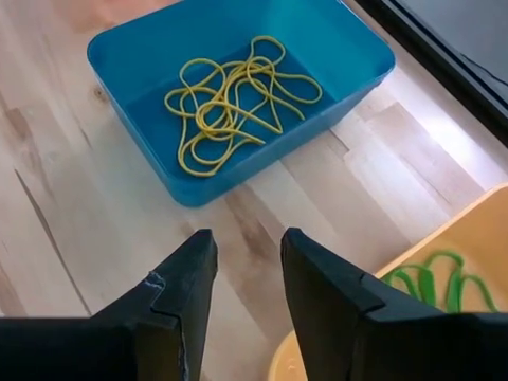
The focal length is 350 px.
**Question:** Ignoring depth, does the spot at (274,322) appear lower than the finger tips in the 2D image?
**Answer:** yes

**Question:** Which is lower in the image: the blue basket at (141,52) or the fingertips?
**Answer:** the fingertips

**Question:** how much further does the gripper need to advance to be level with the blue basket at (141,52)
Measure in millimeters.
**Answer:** 176 millimeters

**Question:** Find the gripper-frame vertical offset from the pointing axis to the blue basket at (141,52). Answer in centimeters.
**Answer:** 6.0 centimeters up

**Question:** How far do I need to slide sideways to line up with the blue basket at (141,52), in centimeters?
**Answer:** 6.9 centimeters left

